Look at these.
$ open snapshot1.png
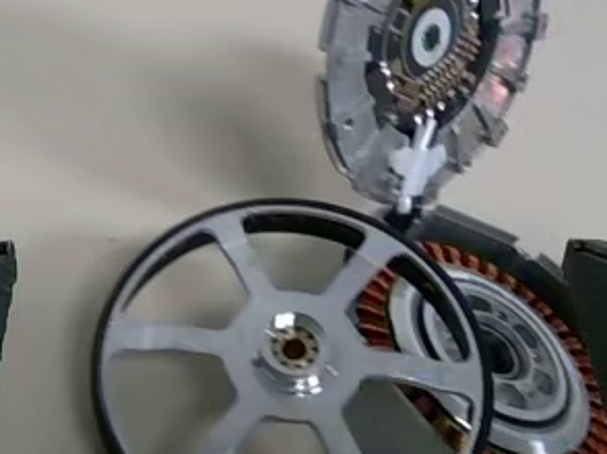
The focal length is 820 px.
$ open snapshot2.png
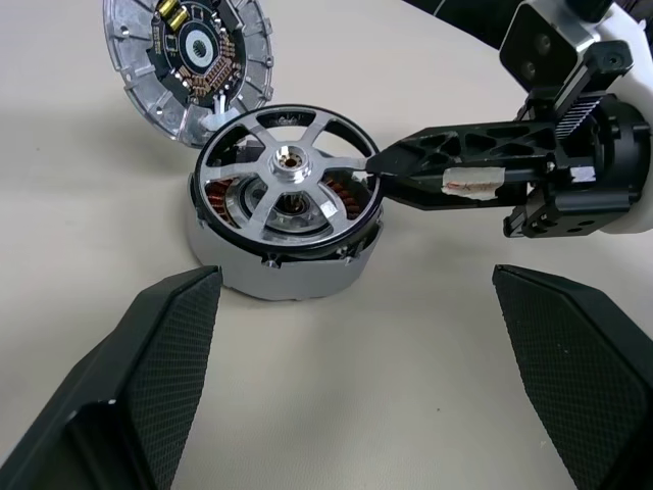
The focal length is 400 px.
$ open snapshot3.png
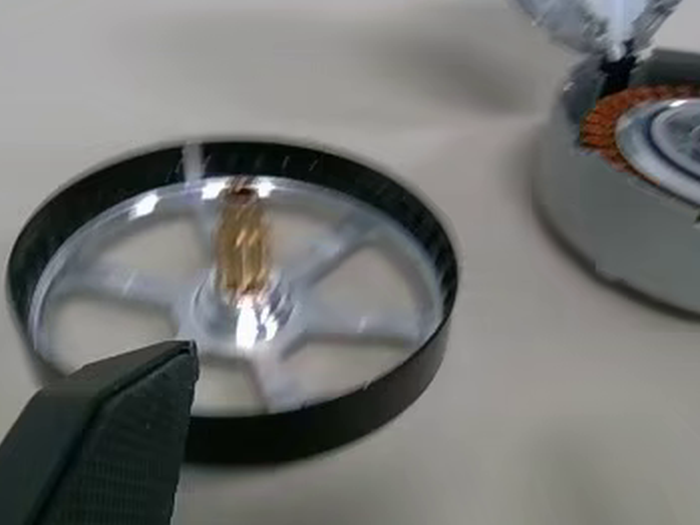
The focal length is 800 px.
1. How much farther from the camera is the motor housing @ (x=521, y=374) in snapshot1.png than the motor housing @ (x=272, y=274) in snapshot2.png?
0.049m.
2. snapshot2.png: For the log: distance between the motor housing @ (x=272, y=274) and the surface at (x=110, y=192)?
0.104m.
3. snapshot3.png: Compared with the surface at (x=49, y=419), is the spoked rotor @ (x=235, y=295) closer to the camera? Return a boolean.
False
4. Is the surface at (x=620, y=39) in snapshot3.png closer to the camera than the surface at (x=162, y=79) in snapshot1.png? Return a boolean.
True
